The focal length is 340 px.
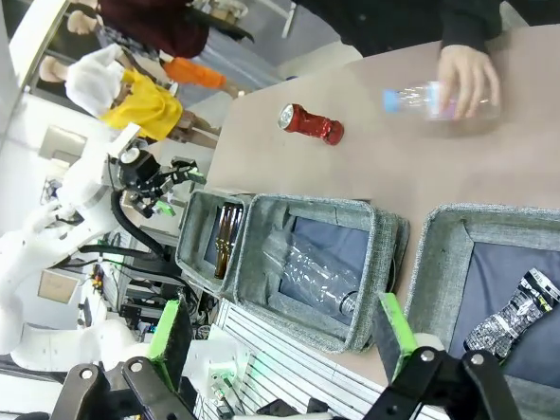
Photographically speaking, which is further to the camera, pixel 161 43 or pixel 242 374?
pixel 161 43

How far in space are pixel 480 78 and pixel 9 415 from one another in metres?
4.51

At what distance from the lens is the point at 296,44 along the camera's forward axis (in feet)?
8.63

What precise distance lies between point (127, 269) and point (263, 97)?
1.71 m

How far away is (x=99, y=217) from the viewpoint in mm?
677

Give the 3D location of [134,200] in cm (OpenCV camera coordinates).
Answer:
(-29.6, -2.0, 65.7)

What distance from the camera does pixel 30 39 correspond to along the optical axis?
405.2cm

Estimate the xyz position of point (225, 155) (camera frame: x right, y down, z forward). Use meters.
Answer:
(-0.166, -0.170, 1.043)

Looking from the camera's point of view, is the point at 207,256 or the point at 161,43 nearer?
the point at 207,256

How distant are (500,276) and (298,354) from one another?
22.00 inches

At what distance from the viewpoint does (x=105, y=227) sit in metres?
0.70

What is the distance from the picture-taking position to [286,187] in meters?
0.77

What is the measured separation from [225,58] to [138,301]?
6.141 feet

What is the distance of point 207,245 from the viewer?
3.179 feet

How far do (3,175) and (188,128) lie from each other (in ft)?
12.86

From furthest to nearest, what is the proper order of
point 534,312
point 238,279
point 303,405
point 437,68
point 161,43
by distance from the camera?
1. point 161,43
2. point 303,405
3. point 238,279
4. point 437,68
5. point 534,312

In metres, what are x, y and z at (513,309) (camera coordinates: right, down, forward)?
(0.265, 0.111, 0.316)

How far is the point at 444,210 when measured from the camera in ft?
1.25

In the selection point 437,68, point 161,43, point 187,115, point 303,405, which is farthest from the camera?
point 187,115

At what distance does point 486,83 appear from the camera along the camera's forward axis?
40.7 centimetres

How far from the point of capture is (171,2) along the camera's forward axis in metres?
1.57

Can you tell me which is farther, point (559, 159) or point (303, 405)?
point (303, 405)

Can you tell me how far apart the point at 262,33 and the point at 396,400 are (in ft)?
11.82
